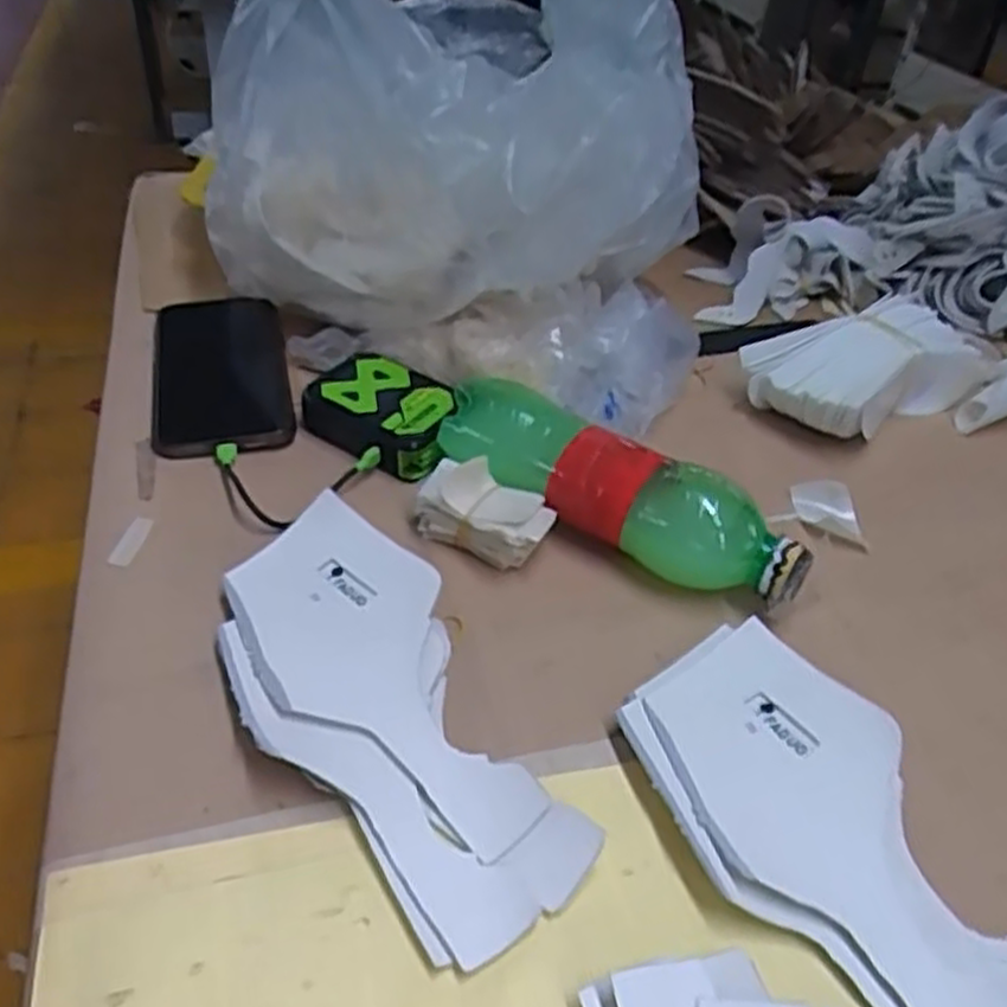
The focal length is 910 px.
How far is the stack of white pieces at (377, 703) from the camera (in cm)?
38.7
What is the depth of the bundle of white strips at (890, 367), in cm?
58.9
